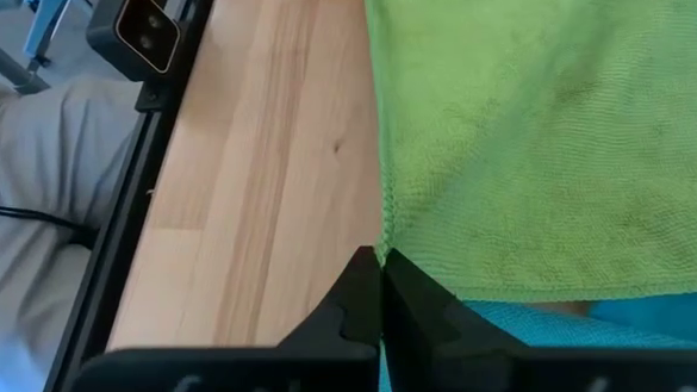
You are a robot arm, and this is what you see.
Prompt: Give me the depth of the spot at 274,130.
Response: It's roughly 24.7 cm from the lens.

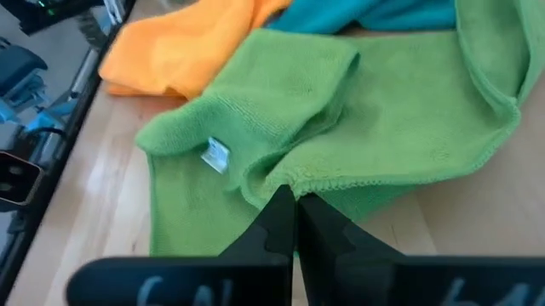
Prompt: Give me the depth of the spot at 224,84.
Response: It's roughly 19.4 cm from the lens.

